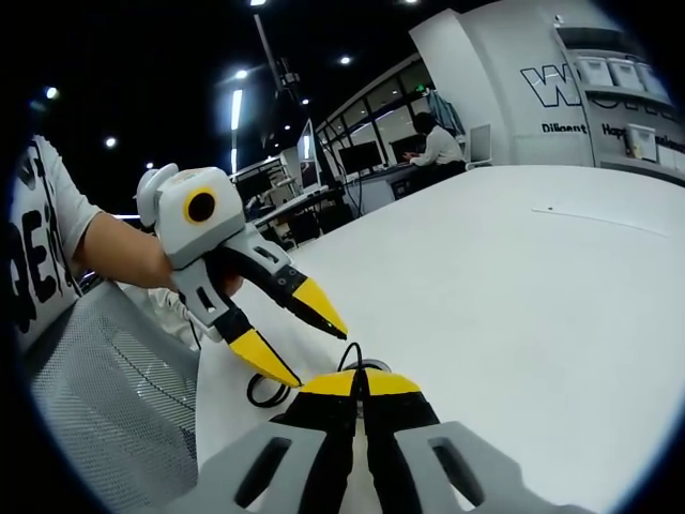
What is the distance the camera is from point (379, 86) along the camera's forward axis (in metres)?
3.114

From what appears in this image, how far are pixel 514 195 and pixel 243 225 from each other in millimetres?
525

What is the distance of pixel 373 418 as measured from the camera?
0.064 metres

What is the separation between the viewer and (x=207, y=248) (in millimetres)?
158

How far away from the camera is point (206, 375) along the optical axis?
0.214 meters

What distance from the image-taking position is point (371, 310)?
9.39 inches

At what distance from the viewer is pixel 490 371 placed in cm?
12.1

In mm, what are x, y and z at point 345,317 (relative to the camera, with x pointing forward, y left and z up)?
(243, 9, -59)

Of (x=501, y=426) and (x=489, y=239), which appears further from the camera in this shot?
(x=489, y=239)

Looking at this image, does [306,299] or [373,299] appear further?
[373,299]

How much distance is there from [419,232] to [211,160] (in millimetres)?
4870

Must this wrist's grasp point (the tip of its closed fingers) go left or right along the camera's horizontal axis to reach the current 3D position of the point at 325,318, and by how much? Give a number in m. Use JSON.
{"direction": "left", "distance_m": 0.023}

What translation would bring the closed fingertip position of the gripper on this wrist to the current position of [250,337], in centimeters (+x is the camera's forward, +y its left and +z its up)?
(0.2, 6.9, 1.4)

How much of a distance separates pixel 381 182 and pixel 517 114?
1.548 m

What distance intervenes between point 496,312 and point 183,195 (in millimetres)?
261

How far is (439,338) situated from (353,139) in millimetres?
4905

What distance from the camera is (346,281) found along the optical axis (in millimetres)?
323

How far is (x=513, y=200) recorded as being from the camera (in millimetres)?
377

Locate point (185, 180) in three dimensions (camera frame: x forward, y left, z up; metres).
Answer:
(0.121, 0.120, 0.059)

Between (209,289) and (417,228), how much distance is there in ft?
1.203

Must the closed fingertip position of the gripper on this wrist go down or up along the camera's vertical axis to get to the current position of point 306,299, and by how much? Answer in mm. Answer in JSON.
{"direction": "up", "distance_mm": 37}

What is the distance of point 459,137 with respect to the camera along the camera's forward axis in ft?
6.111

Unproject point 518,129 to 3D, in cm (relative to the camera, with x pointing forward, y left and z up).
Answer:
(137.2, -149.9, 122.0)

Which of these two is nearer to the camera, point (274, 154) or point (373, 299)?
point (373, 299)

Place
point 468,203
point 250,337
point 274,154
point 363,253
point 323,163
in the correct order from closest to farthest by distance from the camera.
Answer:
point 250,337 → point 363,253 → point 468,203 → point 323,163 → point 274,154

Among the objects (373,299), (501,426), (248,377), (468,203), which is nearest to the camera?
(501,426)

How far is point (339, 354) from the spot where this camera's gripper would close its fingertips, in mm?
73
